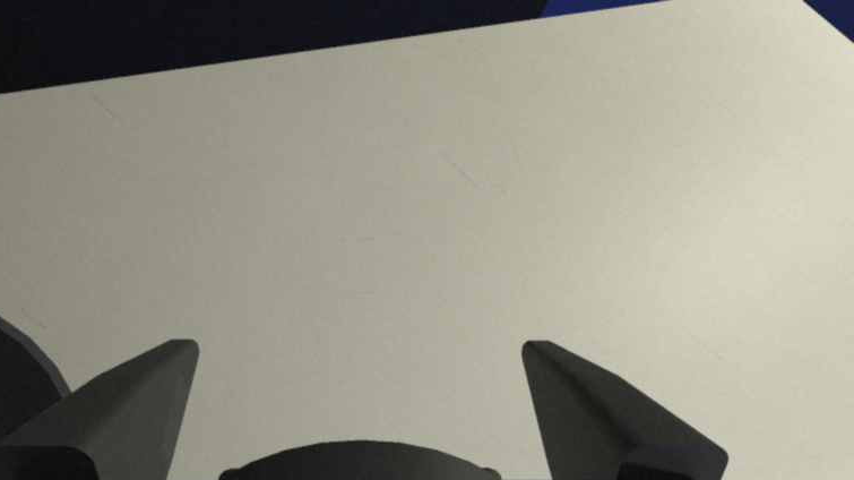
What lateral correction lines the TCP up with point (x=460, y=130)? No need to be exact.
7 centimetres right
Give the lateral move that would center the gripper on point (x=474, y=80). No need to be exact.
8 centimetres right
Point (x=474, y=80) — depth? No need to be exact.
40 centimetres
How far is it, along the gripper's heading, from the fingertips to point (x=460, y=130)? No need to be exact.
26 centimetres
